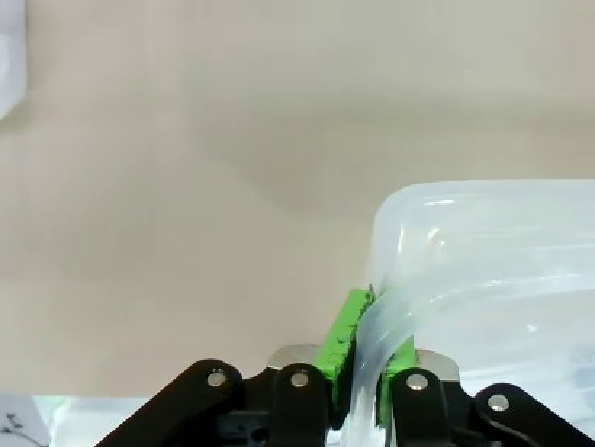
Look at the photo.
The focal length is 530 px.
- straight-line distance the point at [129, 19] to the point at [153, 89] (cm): 5
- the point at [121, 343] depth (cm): 42
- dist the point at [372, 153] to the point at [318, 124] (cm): 4
